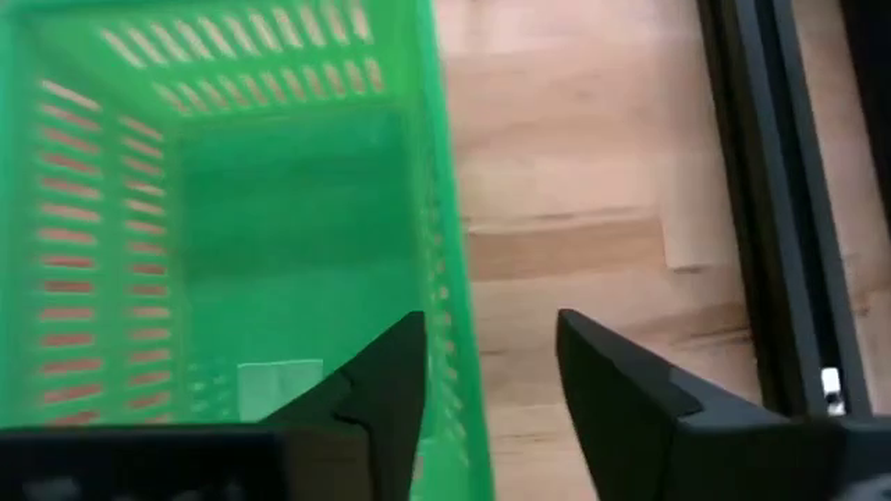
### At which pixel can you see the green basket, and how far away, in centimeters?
229,238, 16.2 centimetres

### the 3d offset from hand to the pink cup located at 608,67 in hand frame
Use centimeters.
Not in frame.

